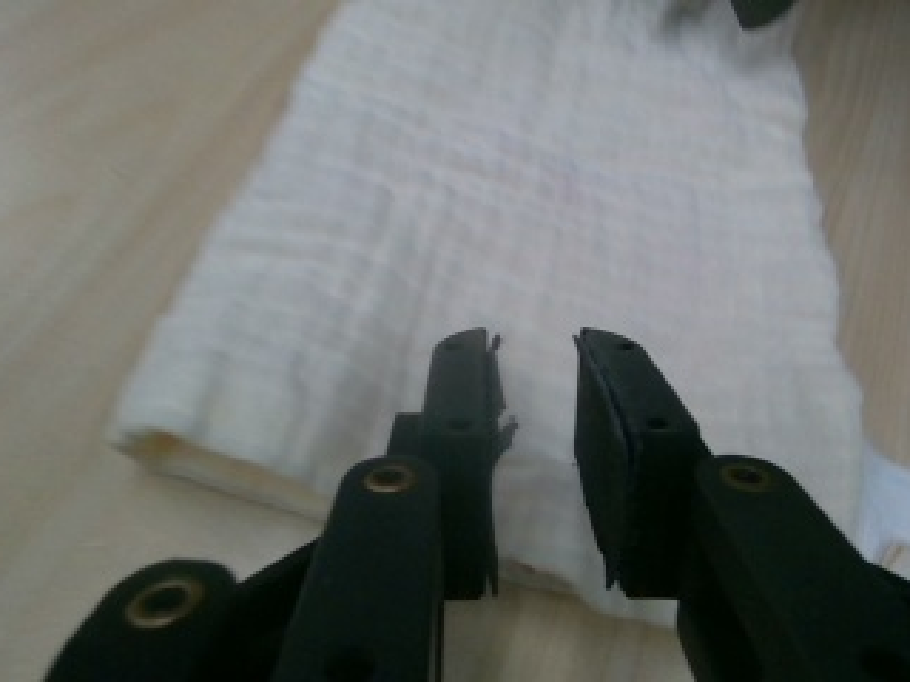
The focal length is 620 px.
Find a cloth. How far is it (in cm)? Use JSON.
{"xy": [530, 177], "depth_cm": 17.2}
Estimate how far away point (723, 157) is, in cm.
18.7
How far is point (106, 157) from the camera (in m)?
0.156
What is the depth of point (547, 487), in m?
0.117
